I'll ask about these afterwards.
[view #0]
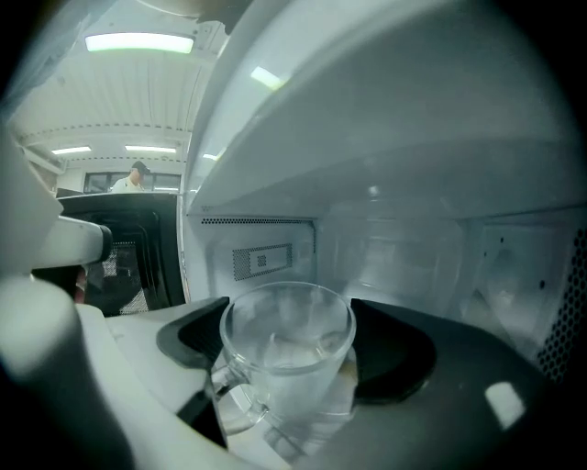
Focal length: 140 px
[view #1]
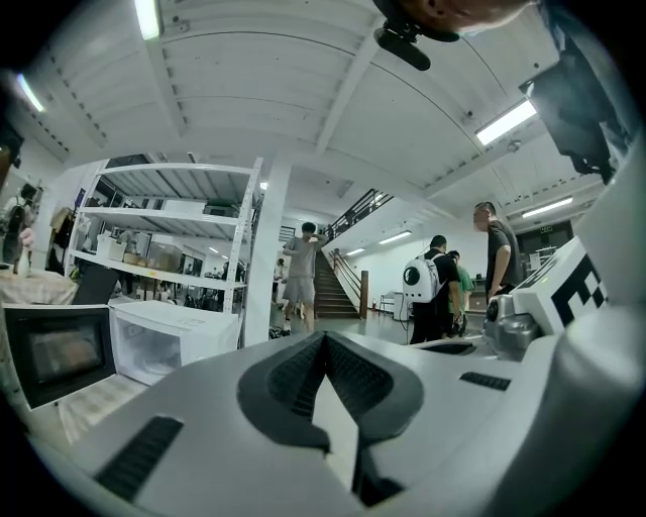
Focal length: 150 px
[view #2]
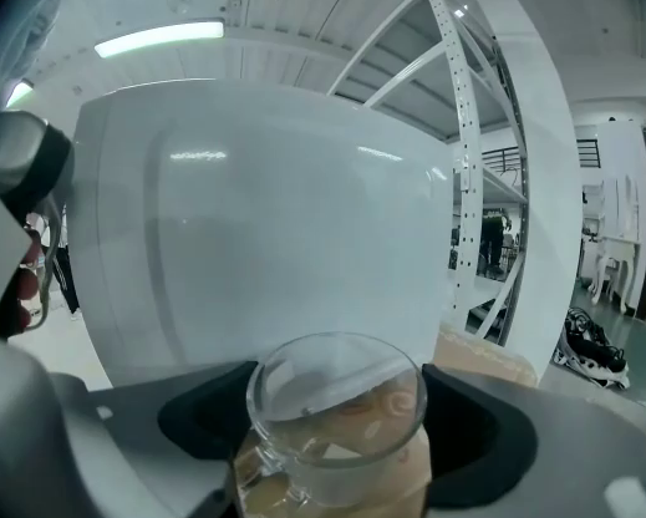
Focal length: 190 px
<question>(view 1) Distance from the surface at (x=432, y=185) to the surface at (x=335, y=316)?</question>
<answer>around 3.377 m</answer>
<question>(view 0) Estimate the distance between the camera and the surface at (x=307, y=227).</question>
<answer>around 0.306 m</answer>
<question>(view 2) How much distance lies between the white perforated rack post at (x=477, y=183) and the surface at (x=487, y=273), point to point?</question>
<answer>around 1.996 m</answer>
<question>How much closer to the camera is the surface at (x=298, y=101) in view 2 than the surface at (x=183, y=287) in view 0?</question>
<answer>0.049 m</answer>
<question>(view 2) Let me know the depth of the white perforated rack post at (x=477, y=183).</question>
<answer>around 0.346 m</answer>
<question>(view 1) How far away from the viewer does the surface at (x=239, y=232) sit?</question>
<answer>around 0.894 m</answer>
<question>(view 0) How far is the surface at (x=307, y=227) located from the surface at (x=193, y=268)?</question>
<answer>around 0.230 m</answer>
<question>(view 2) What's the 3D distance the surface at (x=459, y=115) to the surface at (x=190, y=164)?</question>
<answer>around 0.587 m</answer>
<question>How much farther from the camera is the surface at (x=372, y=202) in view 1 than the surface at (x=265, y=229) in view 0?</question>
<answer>4.068 m</answer>
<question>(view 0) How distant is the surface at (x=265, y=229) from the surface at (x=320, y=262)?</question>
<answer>around 0.161 m</answer>
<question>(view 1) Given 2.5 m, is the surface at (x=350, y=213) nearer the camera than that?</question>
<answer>nope</answer>
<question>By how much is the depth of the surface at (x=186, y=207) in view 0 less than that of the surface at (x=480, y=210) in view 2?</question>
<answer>0.216 m</answer>
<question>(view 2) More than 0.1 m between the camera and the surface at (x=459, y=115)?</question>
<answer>yep</answer>
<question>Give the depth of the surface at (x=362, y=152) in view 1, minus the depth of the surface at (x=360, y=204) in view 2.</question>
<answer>1.666 m</answer>
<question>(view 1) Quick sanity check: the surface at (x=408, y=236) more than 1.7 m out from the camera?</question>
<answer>yep</answer>
